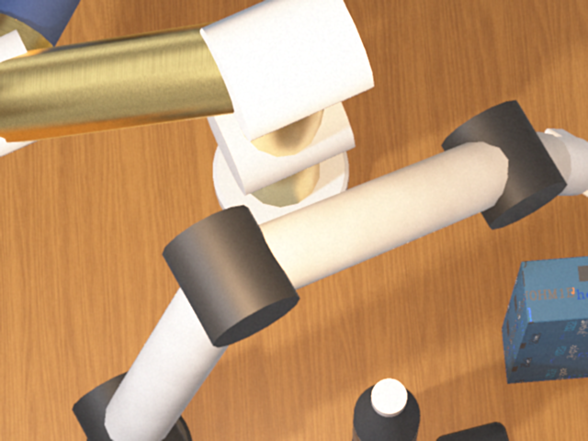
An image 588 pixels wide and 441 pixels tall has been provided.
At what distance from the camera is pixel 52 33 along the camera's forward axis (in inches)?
91.22

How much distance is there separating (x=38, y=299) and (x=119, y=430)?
27.2 centimetres

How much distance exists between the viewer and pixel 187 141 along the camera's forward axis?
8.590 feet

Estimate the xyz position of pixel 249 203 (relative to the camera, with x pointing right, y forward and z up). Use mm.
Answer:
(-42, 2566, 16)

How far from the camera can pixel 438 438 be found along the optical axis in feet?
8.318

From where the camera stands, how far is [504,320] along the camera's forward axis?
2.522 m

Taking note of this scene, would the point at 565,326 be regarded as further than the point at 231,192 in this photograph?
No

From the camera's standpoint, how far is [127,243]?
2.594 metres

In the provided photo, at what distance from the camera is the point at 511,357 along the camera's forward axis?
2.484 meters

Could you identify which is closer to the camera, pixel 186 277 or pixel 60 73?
pixel 186 277

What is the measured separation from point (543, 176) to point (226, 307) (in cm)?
35.5

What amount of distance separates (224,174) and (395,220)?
0.442 meters

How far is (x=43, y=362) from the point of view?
2566mm

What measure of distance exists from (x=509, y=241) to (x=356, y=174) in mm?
162

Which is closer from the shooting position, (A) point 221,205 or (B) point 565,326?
(B) point 565,326

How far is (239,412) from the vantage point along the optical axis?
2.552 metres

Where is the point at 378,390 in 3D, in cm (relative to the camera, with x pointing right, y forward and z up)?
(7.2, 232.1, -14.7)
